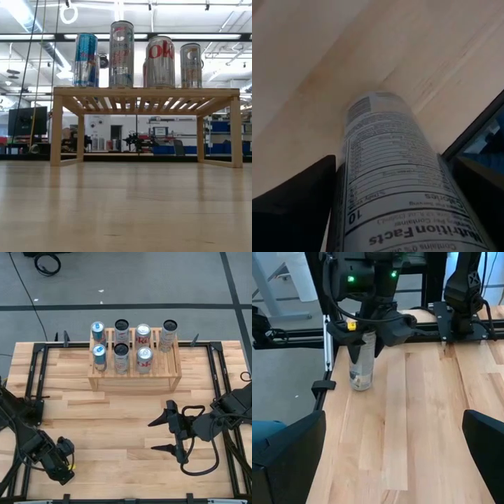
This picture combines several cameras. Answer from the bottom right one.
I need to know whether the upright can at (x=361, y=364) is less than 940 mm from the hand's fingertips. Answer yes or no. Yes.
